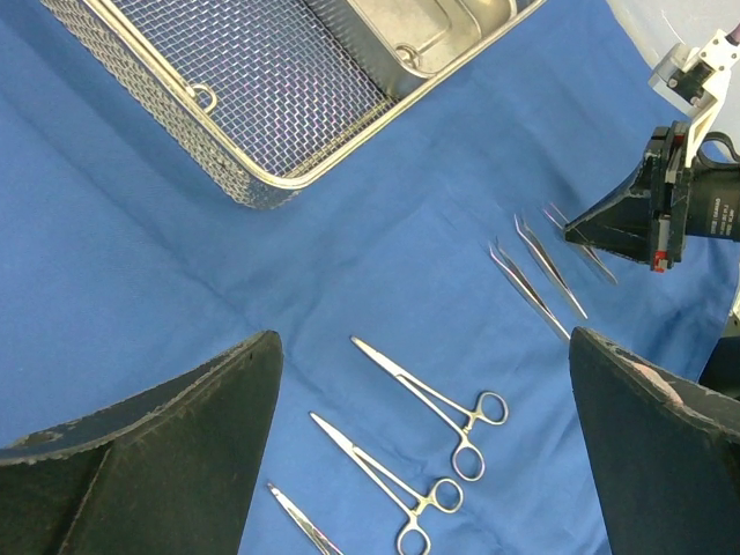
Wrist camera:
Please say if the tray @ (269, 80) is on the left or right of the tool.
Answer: Left
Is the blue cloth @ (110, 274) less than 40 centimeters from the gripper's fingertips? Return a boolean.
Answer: True
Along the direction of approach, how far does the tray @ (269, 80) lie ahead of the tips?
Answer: 25.8 centimeters
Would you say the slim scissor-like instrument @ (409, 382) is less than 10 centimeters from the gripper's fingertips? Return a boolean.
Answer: False
